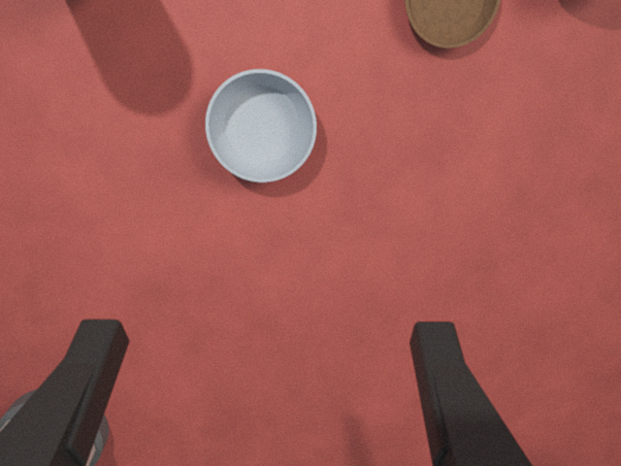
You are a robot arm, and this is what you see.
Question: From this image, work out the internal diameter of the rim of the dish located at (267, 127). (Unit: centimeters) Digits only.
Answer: 7.3

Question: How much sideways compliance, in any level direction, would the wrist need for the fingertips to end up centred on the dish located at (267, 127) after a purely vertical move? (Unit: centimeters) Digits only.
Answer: 2.8

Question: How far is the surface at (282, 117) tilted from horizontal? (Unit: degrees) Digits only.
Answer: 0

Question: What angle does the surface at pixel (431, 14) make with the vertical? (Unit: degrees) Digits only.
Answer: 90

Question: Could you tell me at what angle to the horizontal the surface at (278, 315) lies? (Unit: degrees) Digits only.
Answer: 0

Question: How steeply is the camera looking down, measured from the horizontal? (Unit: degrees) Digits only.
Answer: 70

